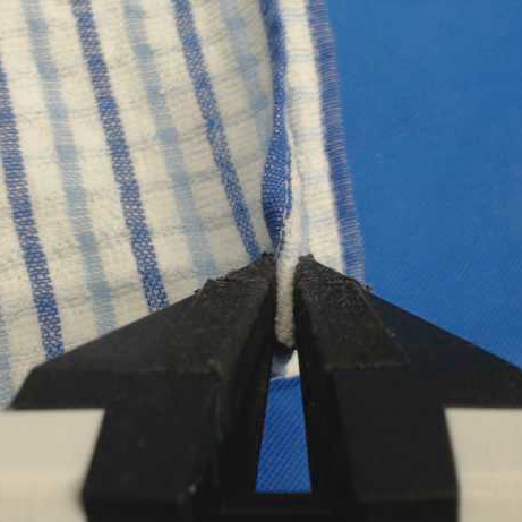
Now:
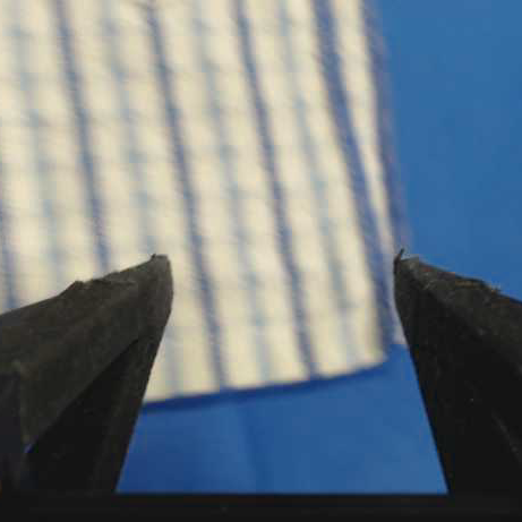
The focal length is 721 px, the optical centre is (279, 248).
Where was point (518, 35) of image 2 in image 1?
[480, 14]
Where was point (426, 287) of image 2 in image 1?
on the gripper
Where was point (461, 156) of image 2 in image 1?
[423, 145]
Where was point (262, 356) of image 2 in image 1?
hidden
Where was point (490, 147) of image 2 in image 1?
[455, 134]
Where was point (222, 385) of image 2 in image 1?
hidden
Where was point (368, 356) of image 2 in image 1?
hidden
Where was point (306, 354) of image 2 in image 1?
hidden
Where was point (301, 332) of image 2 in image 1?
hidden
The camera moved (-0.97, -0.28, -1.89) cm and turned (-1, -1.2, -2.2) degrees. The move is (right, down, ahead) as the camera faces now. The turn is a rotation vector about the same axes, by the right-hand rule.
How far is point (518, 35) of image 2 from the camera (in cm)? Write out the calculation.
In image 1: (480, 14)
Lens distortion: small
Corrected for the turn = (480, 14) rotated by (1, 1.2, 2.2) degrees = (507, 7)
Shift in y = 7 - 35 = -28 px
Pixels from centre = 7 - 248 = -241 px
Depth = (focal length * move down - pixels from centre * move ahead) / shift = (721 * (-0.28) - (-241) * (-1.89)) / (-28) = (-201.88 - 455.49) / (-28) = -657.37 / (-28) = 23.5 cm
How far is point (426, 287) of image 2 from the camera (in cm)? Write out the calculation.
In image 1: it moves with the camera, so can't triangulate
Estimated depth ≈ 13.8 cm
